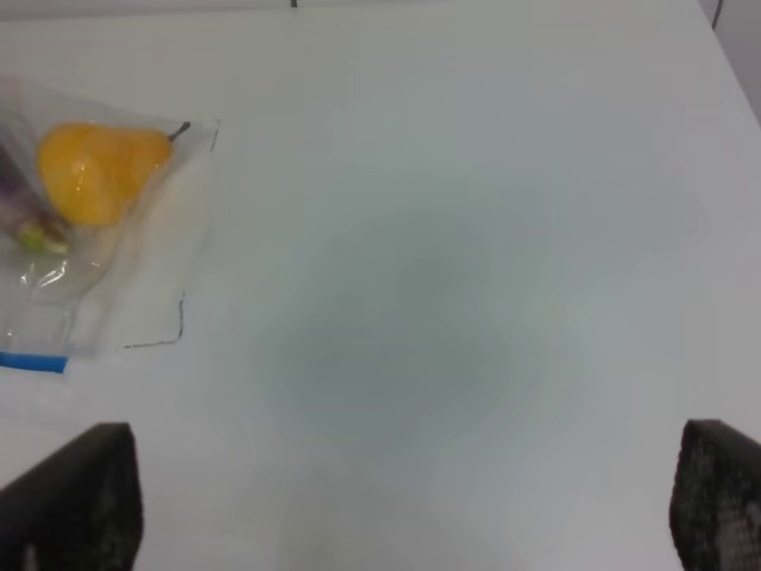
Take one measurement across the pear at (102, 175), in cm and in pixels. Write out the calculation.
True size ≈ 7.2 cm
Edge pixels: (98, 226), (106, 126)
Size in the image = √((106 − 98)² + (226 − 126)²) = 100 px
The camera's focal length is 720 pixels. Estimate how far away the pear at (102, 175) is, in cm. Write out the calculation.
Distance from the camera = focal length × true size ÷ size in the image = 720 × 7.2 ÷ 100 = 51.8 cm
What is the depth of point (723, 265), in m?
0.489
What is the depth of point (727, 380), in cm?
43.3
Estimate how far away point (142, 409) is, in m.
0.430
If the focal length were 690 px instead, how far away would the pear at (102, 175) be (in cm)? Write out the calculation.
Distance from the camera = focal length × true size ÷ size in the image = 690 × 7.2 ÷ 100 = 49.7 cm
